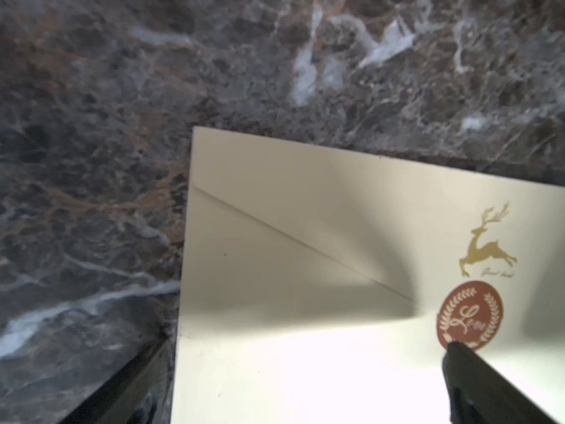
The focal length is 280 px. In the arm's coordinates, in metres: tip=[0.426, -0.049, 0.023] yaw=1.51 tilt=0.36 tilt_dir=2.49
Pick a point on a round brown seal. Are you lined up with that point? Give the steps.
Round brown seal: at (471, 314)
Going straight down, the gripper lands at: (297, 341)
Gap right in the picture ≈ 0.071 m
Gap up in the picture ≈ 0.001 m
Picture right, in the arm's axes = (cos(yaw), sin(yaw)) = (cos(1.51), sin(1.51)) = (0.061, 0.998)
Picture up, in the arm's axes = (-sin(yaw), cos(yaw)) = (-0.998, 0.061)
Move = gap right × picture right + gap up × picture up = 0.071 × (0.061, 0.998) + 0.001 × (-0.998, 0.061) = (0.003, 0.071) m
Goal = tip + move = (0.426, -0.049) + (0.003, 0.071) = (0.429, 0.022) m
Length of the move = √(0.003² + 0.071²) = 0.071 m
Lined up (within 0.02 m)? 0.071 ≥ 0.02, so no
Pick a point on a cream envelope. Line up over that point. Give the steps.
Cream envelope: at (334, 243)
Going straight down, the gripper lands at: (297, 341)
Gap right in the picture ≈ 0.013 m
Gap up in the picture ≈ 0.034 m
Picture right, in the arm's axes = (cos(yaw), sin(yaw)) = (cos(1.51), sin(1.51)) = (0.061, 0.998)
Picture up, in the arm's axes = (-sin(yaw), cos(yaw)) = (-0.998, 0.061)
Move = gap right × picture right + gap up × picture up = 0.013 × (0.061, 0.998) + 0.034 × (-0.998, 0.061) = (-0.033, 0.015) m
Goal = tip + move = (0.426, -0.049) + (-0.033, 0.015) = (0.393, -0.034) m
Length of the move = √((-0.033)² + 0.015²) = 0.036 m
Lined up before moving (within 0.02 m)? 0.036 ≥ 0.02, so no
